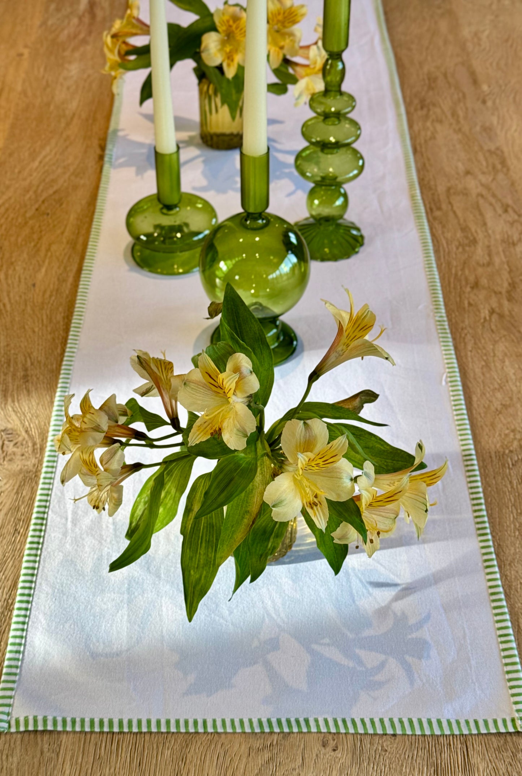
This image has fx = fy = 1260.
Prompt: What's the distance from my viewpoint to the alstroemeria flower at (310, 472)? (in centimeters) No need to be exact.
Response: 87 centimeters

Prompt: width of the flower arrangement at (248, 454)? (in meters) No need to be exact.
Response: 0.29 meters

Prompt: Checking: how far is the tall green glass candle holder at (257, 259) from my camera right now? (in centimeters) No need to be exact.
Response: 120 centimeters

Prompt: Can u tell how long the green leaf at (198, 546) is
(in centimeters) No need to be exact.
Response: 11 centimeters

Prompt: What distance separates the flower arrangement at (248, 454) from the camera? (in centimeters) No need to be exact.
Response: 93 centimeters

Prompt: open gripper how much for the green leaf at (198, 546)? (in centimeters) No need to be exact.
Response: 3 centimeters

